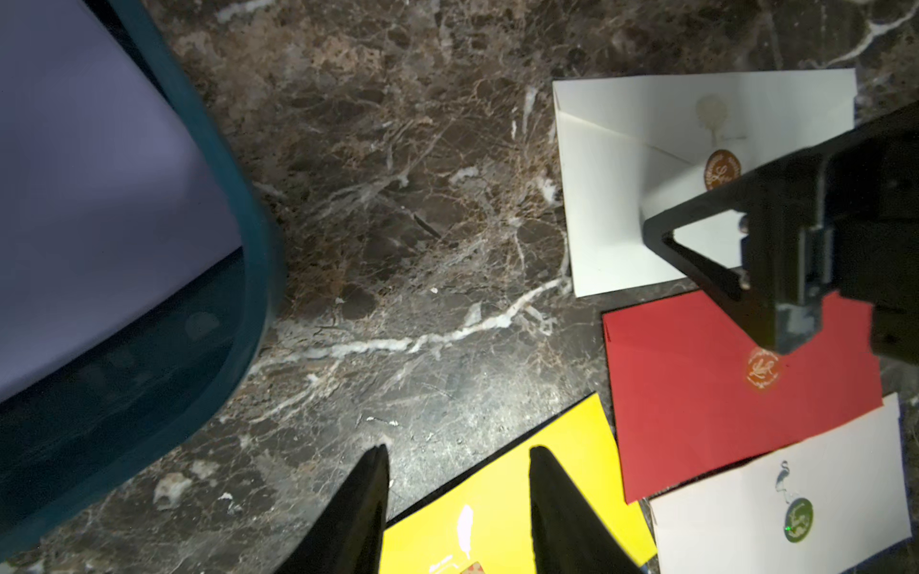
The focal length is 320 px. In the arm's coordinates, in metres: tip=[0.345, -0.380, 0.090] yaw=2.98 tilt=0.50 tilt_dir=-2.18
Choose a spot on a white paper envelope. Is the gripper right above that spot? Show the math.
White paper envelope: at (805, 511)
Spot straight below the gripper: (419, 380)
Gap right in the picture ≈ 0.275 m
Gap up in the picture ≈ -0.109 m
Picture right, in the arm's axes = (cos(yaw), sin(yaw)) = (cos(2.98), sin(2.98)) = (-0.987, 0.161)
Picture up, in the arm's axes = (-sin(yaw), cos(yaw)) = (-0.161, -0.987)
Move = gap right × picture right + gap up × picture up = 0.275 × (-0.987, 0.161) + (-0.109) × (-0.161, -0.987) = (-0.254, 0.152) m
Goal = tip + move = (0.345, -0.380) + (-0.254, 0.152) = (0.091, -0.228) m
Distance to move = √((-0.254)² + 0.152²) = 0.296 m
Lined up (within 0.02 m)? 0.296 ≥ 0.02, so no
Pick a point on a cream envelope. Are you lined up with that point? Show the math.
Cream envelope: at (643, 130)
Spot straight below the gripper: (419, 380)
Gap right in the picture ≈ 0.130 m
Gap up in the picture ≈ 0.128 m
Picture right, in the arm's axes = (cos(yaw), sin(yaw)) = (cos(2.98), sin(2.98)) = (-0.987, 0.161)
Picture up, in the arm's axes = (-sin(yaw), cos(yaw)) = (-0.161, -0.987)
Move = gap right × picture right + gap up × picture up = 0.130 × (-0.987, 0.161) + 0.128 × (-0.161, -0.987) = (-0.149, -0.105) m
Goal = tip + move = (0.345, -0.380) + (-0.149, -0.105) = (0.196, -0.485) m
Distance to move = √((-0.149)² + (-0.105)²) = 0.182 m
Lined up (within 0.02 m)? 0.182 ≥ 0.02, so no
